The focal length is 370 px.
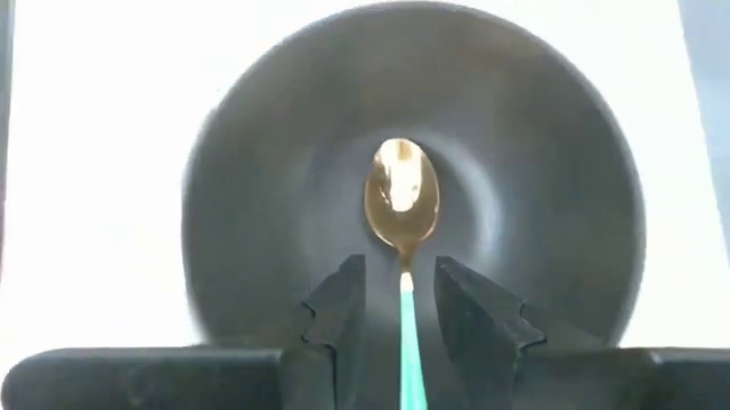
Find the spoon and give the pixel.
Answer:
(400,211)

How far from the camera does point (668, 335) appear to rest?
0.534 feet

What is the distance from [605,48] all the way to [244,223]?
186 mm

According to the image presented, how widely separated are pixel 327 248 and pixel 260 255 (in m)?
0.029

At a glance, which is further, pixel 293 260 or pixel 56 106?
pixel 56 106

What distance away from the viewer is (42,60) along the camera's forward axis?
0.758 feet

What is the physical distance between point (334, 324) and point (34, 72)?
28.3 centimetres

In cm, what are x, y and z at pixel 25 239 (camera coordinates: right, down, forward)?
(-20.8, 2.1, 22.4)

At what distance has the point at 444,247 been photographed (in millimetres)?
164

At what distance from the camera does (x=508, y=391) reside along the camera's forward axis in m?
0.063

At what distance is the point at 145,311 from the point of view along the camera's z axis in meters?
0.207

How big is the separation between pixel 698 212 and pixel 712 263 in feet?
0.076

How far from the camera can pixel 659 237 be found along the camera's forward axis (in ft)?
0.545

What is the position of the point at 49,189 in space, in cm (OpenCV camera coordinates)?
(-19.3, -1.0, 22.3)

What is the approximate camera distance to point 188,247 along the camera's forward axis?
0.131 m

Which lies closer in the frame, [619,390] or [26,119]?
[619,390]

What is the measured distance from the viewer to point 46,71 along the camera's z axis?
23.0 centimetres
